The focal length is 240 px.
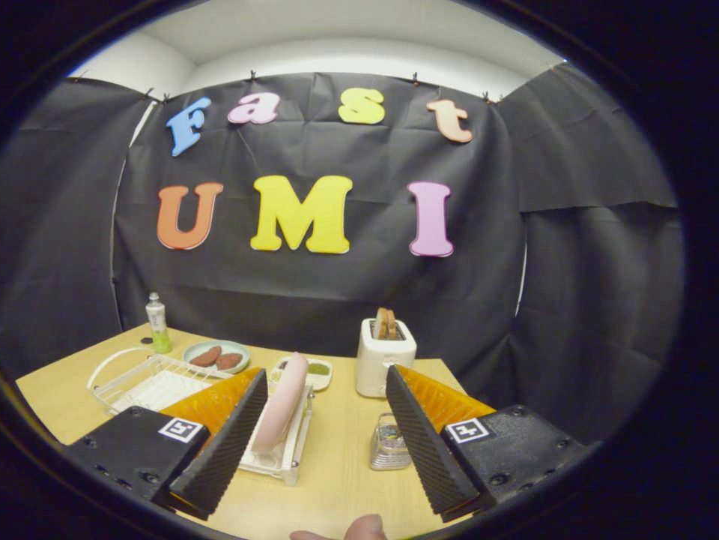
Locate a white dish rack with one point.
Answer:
(288, 450)

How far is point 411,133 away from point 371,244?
1.852 ft

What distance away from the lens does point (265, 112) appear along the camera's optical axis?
2.401 ft

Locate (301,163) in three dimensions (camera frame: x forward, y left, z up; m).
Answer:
(0.781, 0.199, 0.444)

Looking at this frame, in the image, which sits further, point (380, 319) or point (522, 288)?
point (522, 288)

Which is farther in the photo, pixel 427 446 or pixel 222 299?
pixel 222 299

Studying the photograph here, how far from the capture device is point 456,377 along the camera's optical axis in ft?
2.802

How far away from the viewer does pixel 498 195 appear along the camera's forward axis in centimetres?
83.1

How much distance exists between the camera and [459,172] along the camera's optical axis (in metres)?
0.820

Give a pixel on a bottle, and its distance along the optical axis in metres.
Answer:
[158, 323], 0.488 metres

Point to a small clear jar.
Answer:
(389, 442)

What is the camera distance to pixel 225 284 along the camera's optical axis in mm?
763

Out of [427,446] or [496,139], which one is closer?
[427,446]

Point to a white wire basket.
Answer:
[145, 382]

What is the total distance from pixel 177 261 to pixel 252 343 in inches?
18.56

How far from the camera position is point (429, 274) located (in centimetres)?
83.0

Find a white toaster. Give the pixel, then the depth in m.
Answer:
[385, 356], 0.471 m

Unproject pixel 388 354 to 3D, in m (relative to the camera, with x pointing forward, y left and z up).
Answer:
(0.470, -0.063, -0.198)

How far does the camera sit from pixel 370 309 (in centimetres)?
81.3

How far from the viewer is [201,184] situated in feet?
2.404

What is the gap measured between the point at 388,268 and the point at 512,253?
0.534 meters

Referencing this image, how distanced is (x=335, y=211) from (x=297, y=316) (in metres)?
0.431

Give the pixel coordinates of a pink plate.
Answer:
[281, 403]
